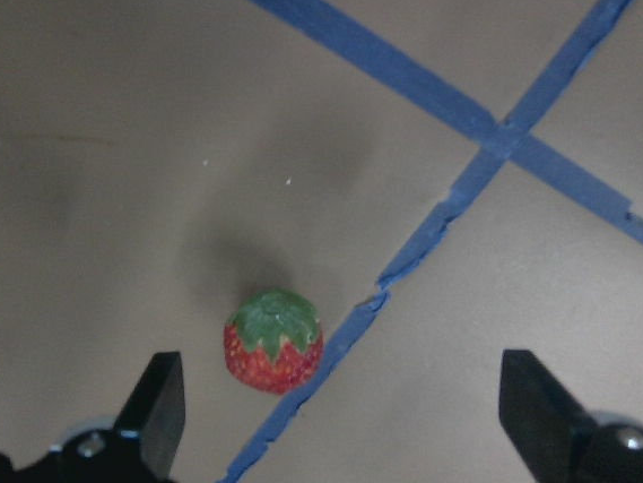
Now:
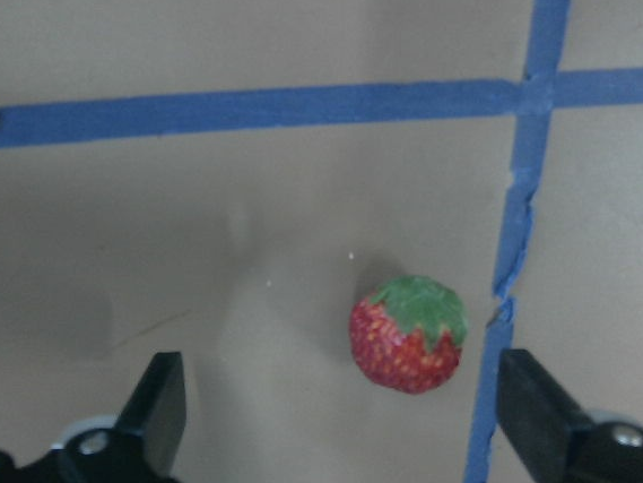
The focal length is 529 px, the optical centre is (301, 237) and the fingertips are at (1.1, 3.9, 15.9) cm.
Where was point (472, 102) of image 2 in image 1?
[457, 114]
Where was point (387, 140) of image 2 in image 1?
[376, 102]
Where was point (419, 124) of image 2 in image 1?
[409, 106]
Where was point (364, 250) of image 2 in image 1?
[302, 185]
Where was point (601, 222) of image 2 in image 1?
[487, 271]
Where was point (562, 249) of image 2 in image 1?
[446, 275]
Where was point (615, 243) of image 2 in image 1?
[485, 294]
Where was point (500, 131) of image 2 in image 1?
[462, 151]
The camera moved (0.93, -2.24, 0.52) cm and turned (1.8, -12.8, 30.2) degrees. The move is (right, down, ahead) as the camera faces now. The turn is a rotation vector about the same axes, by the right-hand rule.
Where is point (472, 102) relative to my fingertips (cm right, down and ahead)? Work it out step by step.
Same point in image 1: (457, 114)
Lens distortion: small
Corrected for the turn = (457, 114) rotated by (-1.8, 12.8, -30.2) degrees = (500, 24)
Disparity in y = 24 - 102 = -78 px
Pixels from centre = 24 - 237 = -213 px
Depth = (focal length · move down - pixels from centre · move ahead) / disparity = (529 · (-2.24) - (-213) · 0.52) / (-78) = (-1184.96 - (-110.76)) / (-78) = -1074.2 / (-78) = 13.8 cm
Right of the camera = (x - centre x) · depth / focal length = (472 - 301) · 13.8 / 529 = 4.5 cm
Down from the camera = (y - centre y) · depth / focal length = (102 - 237) · 13.8 / 529 = -3.5 cm
From the fingertips = (right, down, depth) - fingertips = (4.5, -3.5, 13.8) - (1.1, 3.9, 15.9) = (3.4, -7.4, -2.1) cm
Between the fingers? no
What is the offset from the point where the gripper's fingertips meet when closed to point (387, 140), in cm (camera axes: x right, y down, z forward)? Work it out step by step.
Same point in image 1: (376, 102)
Lens distortion: small
Corrected for the turn = (376, 102) rotated by (-1.8, 12.8, -30.2) degrees = (417, 63)
Disparity in y = 63 - 140 = -77 px
Pixels from centre = 63 - 237 = -174 px
Depth = (focal length · move down - pixels from centre · move ahead) / disparity = (529 · (-2.24) - (-174) · 0.52) / (-77) = (-1184.96 - (-90.48)) / (-77) = -1094.48 / (-77) = 14.2 cm
Right of the camera = (x - centre x) · depth / focal length = (387 - 301) · 14.2 / 529 = 2.3 cm
Down from the camera = (y - centre y) · depth / focal length = (140 - 237) · 14.2 / 529 = -2.6 cm
From the fingertips = (right, down, depth) - fingertips = (2.3, -2.6, 14.2) - (1.1, 3.9, 15.9) = (1.2, -6.5, -1.7) cm
Between the fingers? no
